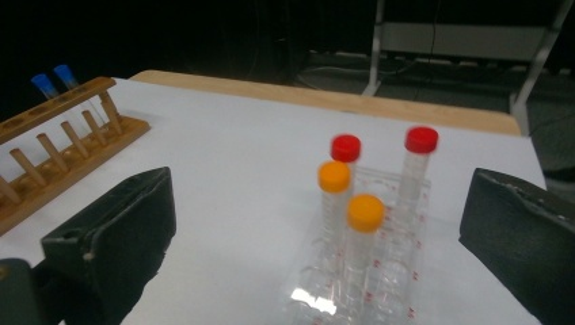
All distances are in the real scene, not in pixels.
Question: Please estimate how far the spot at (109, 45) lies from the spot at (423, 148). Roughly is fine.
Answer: Just about 141 cm.

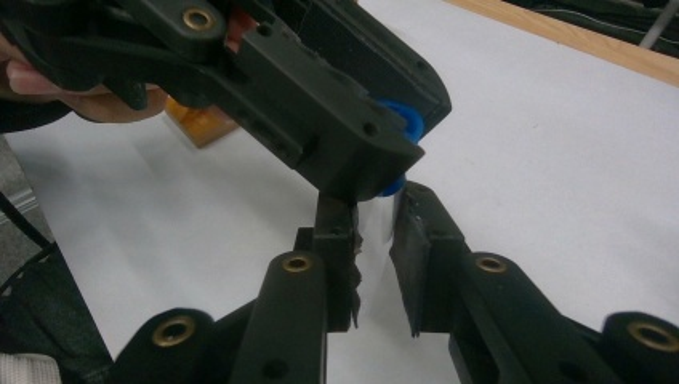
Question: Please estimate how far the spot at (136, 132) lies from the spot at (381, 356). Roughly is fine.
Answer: Just about 29 cm.

